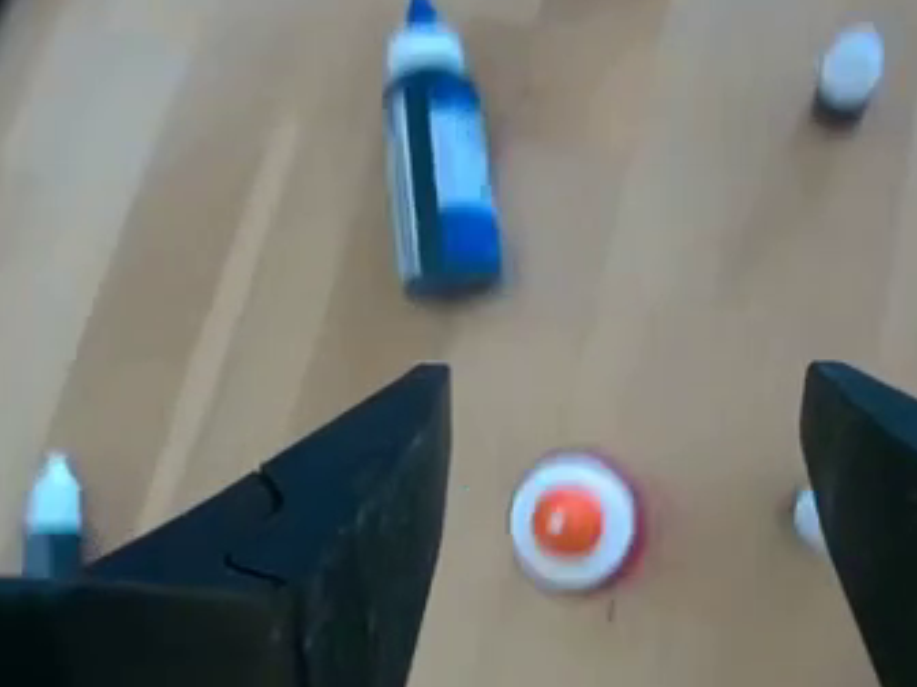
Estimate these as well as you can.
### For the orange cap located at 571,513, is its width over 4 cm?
No.

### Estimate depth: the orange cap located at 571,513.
Approx. 190 mm.

